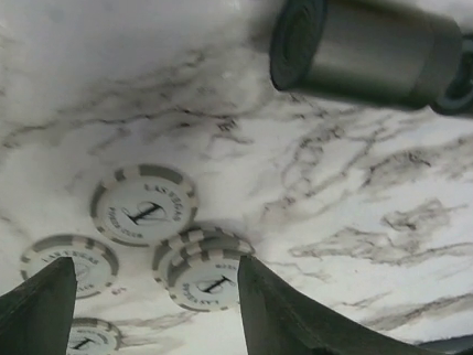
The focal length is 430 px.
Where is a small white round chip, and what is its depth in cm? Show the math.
Location: (143, 204)
Edges: (90, 214), (195, 197)
Apparent size = sqrt((195 - 90)^2 + (214 - 197)^2) = 106 px
Actual size: about 4.0 cm
Depth = focal length * actual size / apparent size = 430 * 4.0 / 106 = 16.2 cm
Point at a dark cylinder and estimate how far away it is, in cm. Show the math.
Location: (340, 46)
Edges: (273, 37), (457, 64)
Apparent size = sqrt((457 - 273)^2 + (64 - 37)^2) = 186 px
Actual size: about 4.6 cm
Depth = focal length * actual size / apparent size = 430 * 4.6 / 186 = 10.6 cm
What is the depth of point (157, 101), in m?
0.134
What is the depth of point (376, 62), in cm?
10.2
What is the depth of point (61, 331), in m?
0.127
